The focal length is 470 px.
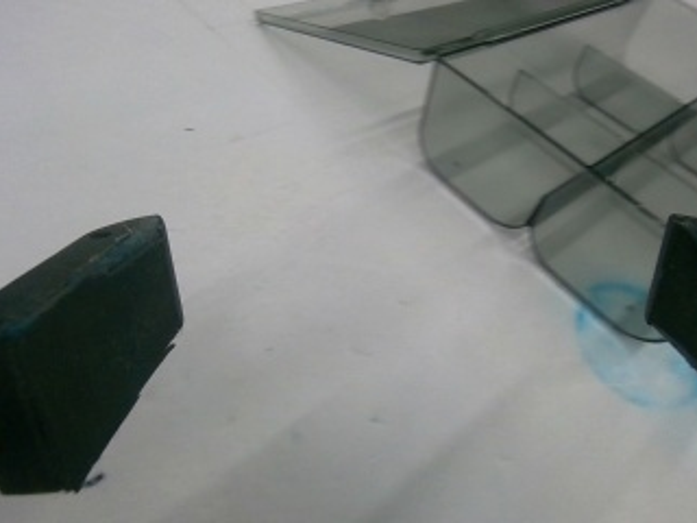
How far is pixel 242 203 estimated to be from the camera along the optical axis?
0.575ft

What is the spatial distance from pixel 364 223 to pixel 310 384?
2.58 inches

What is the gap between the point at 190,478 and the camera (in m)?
0.119

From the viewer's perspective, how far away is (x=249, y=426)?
0.128 m

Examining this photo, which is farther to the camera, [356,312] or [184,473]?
[356,312]

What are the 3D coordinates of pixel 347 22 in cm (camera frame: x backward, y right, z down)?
(-26.6, 0.0, -13.4)

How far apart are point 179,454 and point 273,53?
0.191 metres

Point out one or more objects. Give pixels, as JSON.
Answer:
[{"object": "box", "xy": [626, 140]}]

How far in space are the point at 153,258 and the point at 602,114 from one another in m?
0.248

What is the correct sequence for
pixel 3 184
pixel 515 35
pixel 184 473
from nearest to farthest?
1. pixel 184 473
2. pixel 3 184
3. pixel 515 35

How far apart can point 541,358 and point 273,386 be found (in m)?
0.085

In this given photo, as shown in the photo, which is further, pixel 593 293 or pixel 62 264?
pixel 593 293

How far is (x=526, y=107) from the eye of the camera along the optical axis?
0.760ft

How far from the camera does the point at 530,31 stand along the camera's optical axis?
0.643ft

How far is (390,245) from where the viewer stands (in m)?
0.171

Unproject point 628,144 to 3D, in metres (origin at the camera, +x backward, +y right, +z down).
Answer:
(-0.188, 0.118, -0.049)

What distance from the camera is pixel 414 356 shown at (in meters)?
0.145

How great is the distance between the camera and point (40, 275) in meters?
0.066
